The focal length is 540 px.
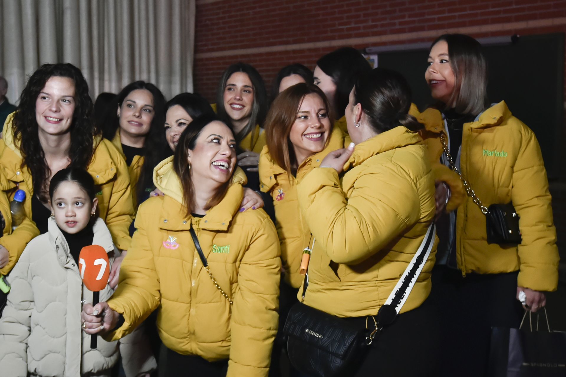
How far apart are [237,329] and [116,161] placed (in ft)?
4.33

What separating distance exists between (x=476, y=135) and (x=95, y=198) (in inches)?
73.7

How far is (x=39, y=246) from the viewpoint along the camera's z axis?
260 centimetres

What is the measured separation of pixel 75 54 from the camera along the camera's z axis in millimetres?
6359

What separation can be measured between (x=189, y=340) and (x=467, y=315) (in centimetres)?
130

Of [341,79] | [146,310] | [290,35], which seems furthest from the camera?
[290,35]

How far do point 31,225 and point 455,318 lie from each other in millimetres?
2159

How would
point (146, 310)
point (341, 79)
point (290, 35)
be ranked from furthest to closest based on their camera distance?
1. point (290, 35)
2. point (341, 79)
3. point (146, 310)

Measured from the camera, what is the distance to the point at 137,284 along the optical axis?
224 cm

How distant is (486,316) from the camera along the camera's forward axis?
2.51 m

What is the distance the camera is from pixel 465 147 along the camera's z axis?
2.47 meters

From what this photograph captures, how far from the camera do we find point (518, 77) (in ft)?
17.9

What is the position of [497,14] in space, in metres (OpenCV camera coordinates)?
(2.23, -1.81, 5.62)

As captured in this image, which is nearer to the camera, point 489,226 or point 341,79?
point 489,226

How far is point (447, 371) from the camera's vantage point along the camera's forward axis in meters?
2.66

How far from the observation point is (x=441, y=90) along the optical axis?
2590 millimetres

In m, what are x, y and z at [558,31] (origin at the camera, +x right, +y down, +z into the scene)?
(2.72, -1.54, 5.34)

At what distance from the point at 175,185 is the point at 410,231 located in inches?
41.7

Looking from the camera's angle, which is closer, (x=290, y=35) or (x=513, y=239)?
(x=513, y=239)

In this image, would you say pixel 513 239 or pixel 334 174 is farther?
pixel 513 239

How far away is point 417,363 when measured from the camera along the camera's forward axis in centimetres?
175

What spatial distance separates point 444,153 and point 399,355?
45.2 inches

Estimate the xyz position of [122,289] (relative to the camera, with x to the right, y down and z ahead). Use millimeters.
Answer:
(-655, 412, 2215)
